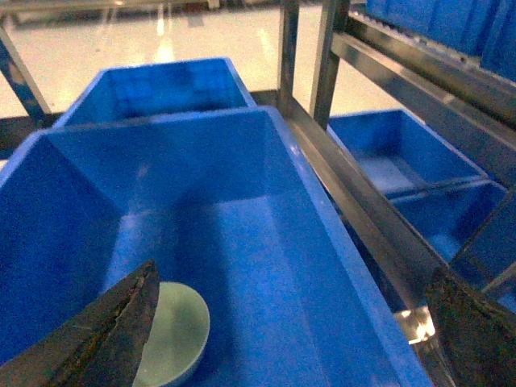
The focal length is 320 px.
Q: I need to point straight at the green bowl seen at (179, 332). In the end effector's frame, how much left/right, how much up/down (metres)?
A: 0.115 metres to the left, 0.265 metres down
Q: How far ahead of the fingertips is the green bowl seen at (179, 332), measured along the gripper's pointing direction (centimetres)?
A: 17.6 centimetres
